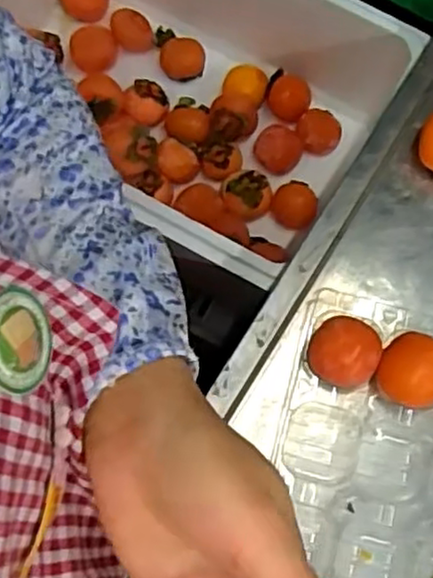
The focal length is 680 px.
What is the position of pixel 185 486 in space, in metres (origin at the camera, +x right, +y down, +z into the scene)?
(-0.011, 0.075, 0.271)

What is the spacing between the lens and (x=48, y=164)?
34.0 centimetres

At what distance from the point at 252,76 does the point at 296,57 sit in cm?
5.5

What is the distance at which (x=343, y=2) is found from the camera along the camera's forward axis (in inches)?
25.18

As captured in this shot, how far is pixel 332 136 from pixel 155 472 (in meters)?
0.548

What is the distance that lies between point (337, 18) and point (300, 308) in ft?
1.028

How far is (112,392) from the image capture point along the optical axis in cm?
29.1

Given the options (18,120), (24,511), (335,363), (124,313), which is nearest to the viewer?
(24,511)

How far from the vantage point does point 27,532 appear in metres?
0.267

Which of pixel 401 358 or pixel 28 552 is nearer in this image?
pixel 28 552

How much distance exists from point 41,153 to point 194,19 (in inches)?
20.75

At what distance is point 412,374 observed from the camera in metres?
0.484

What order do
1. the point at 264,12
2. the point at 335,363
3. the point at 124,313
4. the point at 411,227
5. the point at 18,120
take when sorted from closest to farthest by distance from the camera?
the point at 124,313, the point at 18,120, the point at 335,363, the point at 411,227, the point at 264,12

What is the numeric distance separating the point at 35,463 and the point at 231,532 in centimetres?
7.7

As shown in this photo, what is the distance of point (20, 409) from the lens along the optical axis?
0.247m

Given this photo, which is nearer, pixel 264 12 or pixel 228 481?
pixel 228 481

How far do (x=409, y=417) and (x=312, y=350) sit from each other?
90 mm

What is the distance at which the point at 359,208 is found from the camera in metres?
0.552

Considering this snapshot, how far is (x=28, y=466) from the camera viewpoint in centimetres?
25.6

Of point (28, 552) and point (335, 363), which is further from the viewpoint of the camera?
point (335, 363)

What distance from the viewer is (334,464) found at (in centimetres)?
50.5

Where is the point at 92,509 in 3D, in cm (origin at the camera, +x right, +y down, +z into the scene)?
(-5.7, 10.2, 33.6)

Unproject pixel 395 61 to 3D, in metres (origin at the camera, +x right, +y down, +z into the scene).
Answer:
(0.179, -0.228, 0.649)
